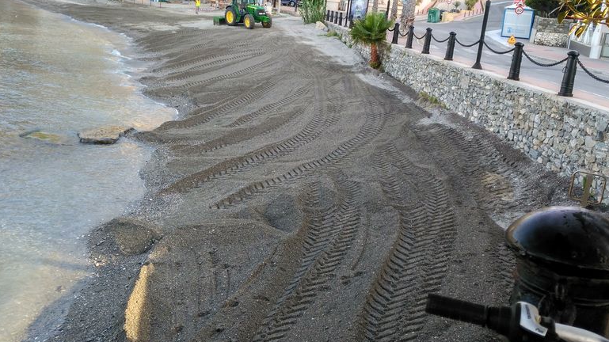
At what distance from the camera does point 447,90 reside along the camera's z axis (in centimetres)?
1576

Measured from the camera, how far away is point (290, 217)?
904cm

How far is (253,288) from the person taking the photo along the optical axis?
6.69 meters

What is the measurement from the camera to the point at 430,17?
5633 centimetres

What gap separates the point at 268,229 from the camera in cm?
844

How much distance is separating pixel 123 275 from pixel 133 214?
223 cm

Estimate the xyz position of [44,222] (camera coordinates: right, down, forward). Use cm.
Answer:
(-374, 73, 939)

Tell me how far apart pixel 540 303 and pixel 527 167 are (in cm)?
907

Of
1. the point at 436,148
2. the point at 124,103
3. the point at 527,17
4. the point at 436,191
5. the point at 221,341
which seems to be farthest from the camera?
the point at 527,17

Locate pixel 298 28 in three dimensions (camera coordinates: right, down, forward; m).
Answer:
(-0.38, -8.51, 38.71)

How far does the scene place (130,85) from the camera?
71.5 ft

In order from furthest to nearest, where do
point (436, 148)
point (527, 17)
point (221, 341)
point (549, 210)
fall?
point (527, 17), point (436, 148), point (221, 341), point (549, 210)

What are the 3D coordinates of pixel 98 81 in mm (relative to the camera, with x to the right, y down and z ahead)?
(-6981, -3048, 21960)

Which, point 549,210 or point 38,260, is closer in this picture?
point 549,210

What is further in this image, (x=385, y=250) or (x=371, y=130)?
(x=371, y=130)

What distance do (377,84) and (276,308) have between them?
14935 millimetres

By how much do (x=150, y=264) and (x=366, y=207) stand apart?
319 centimetres

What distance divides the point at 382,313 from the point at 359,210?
314 cm

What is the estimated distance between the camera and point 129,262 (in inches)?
318

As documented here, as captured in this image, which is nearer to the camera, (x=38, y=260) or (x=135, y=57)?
(x=38, y=260)

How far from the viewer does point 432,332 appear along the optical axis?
564cm

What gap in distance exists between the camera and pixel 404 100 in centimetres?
1774

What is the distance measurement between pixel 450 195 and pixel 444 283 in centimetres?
322
